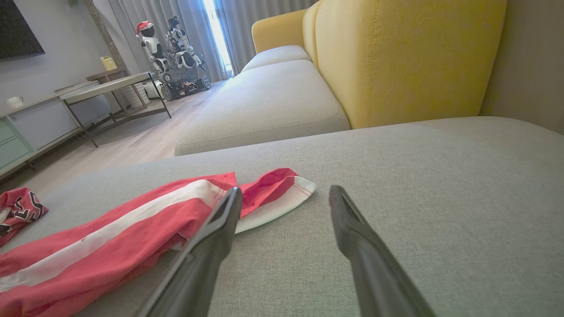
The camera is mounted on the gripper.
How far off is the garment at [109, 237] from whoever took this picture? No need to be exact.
22 centimeters from the camera.
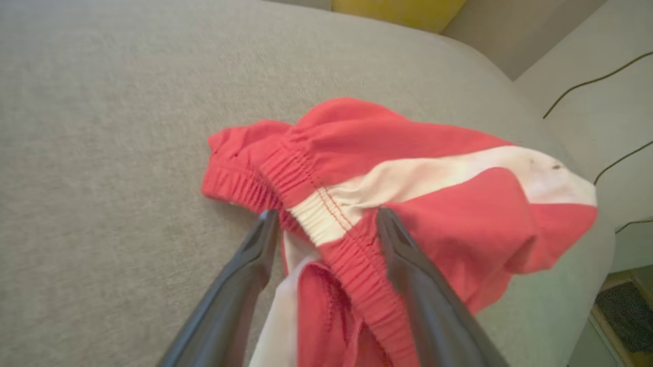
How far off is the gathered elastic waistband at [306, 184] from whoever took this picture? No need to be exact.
10 centimeters from the camera.
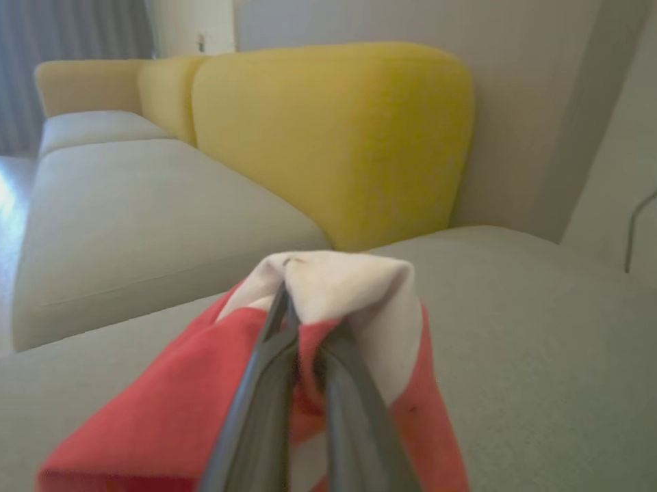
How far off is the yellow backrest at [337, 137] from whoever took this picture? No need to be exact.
69 centimeters from the camera.
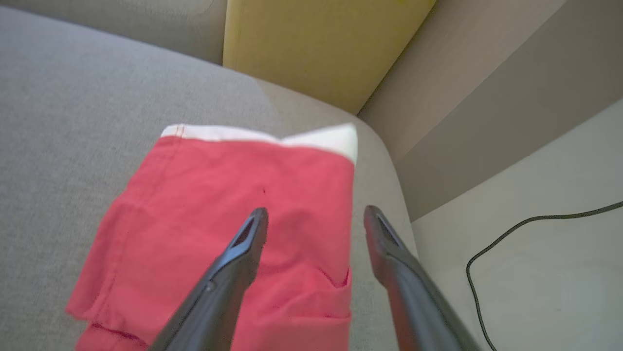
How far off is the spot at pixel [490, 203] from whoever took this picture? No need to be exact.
49 centimeters from the camera.
